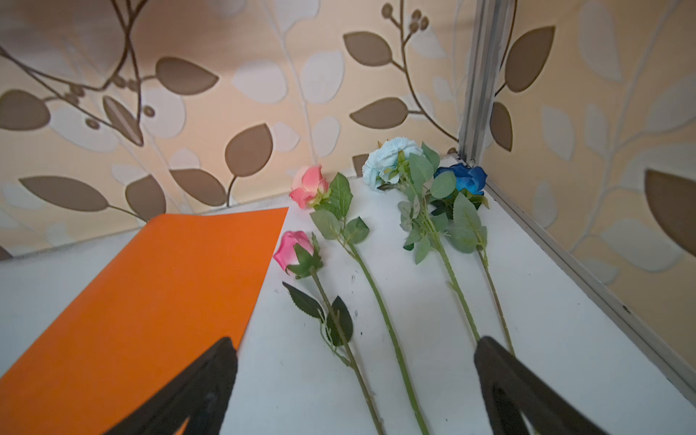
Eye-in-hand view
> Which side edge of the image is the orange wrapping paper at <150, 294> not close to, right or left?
Right.
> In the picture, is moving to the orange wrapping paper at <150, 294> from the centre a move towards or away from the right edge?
Away from.
